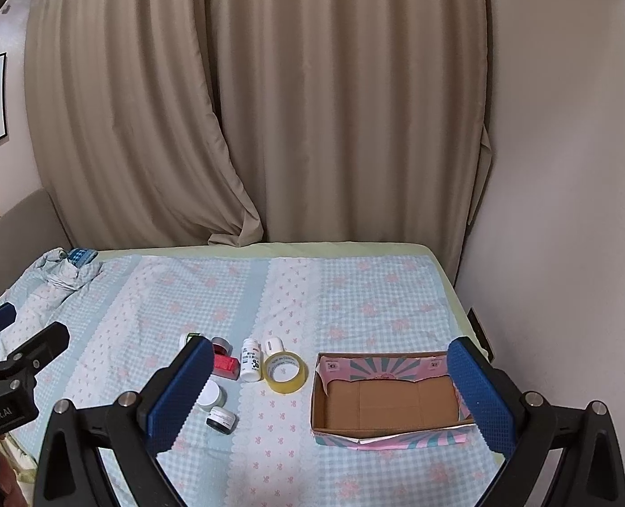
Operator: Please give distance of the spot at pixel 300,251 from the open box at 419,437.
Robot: A straight line from the spot at pixel 300,251 to the open box at 419,437 would be 74.1 cm long.
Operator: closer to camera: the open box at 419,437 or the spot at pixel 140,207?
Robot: Looking at the open box at 419,437 and the spot at pixel 140,207, what sits nearer the lens is the open box at 419,437.
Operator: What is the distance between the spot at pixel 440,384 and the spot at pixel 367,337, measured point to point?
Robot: The direct distance between the spot at pixel 440,384 and the spot at pixel 367,337 works out to 22.6 cm.
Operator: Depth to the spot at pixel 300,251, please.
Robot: The spot at pixel 300,251 sits 100.3 cm from the camera.
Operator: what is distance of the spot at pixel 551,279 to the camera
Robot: The spot at pixel 551,279 sits 49.0 cm from the camera.
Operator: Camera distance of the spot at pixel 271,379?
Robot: The spot at pixel 271,379 has a depth from the camera of 55.8 cm.
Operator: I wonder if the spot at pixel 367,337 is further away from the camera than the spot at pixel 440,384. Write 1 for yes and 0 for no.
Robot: 1
